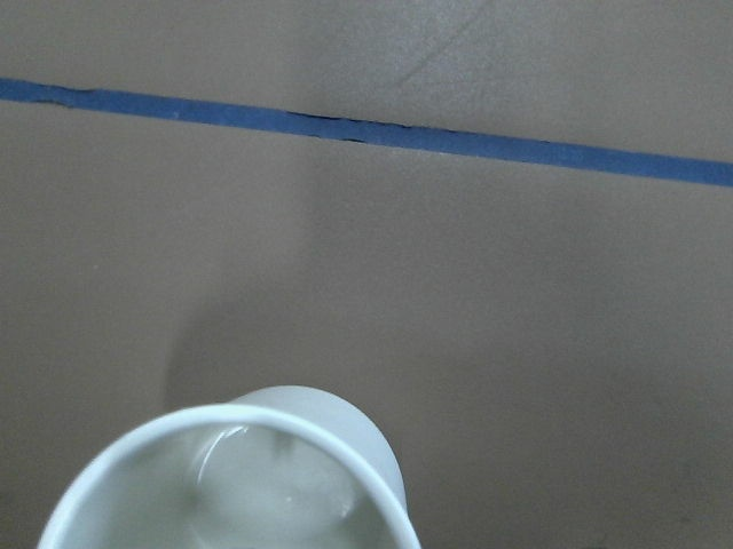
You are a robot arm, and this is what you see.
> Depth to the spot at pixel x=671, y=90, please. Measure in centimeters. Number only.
21.8
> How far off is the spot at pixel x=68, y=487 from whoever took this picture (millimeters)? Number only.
212
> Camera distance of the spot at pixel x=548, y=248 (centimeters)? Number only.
21.4
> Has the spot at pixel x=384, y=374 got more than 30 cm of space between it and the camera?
No
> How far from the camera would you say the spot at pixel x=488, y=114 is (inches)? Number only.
8.7
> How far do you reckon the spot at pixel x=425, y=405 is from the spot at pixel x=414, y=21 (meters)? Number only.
0.161
